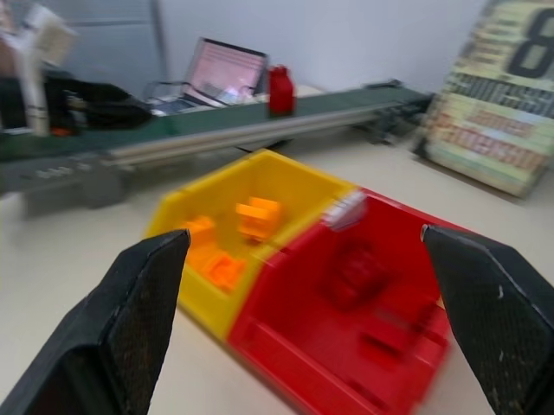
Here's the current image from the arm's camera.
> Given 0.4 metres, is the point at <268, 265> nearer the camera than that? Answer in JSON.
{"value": true}
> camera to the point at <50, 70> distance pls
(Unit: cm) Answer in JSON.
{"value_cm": 33.9}
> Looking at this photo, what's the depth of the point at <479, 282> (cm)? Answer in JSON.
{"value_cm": 7.5}
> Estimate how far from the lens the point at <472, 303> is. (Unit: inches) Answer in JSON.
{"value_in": 3.1}
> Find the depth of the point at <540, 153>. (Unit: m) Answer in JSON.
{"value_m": 0.441}
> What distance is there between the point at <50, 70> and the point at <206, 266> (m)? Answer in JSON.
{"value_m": 0.257}
